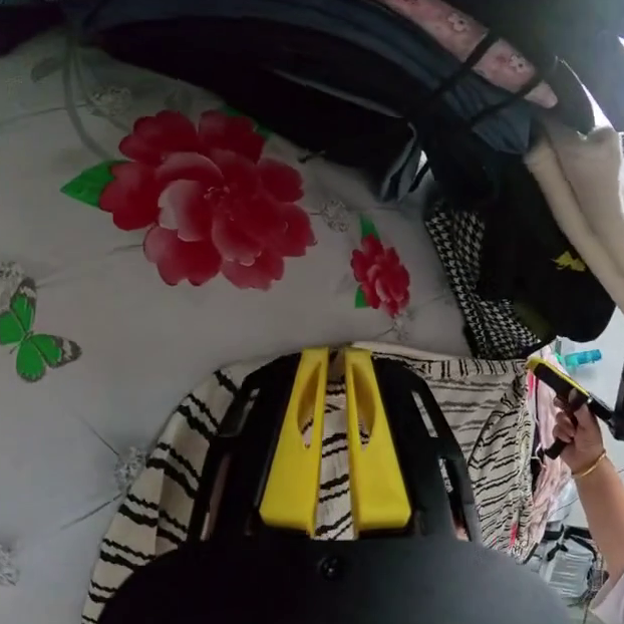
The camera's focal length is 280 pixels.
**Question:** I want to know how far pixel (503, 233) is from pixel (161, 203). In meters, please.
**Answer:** 0.296 m

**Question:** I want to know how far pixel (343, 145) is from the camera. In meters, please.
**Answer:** 0.213 m

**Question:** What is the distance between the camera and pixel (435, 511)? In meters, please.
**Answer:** 0.053 m

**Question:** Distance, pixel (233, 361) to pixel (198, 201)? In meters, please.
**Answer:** 0.098 m

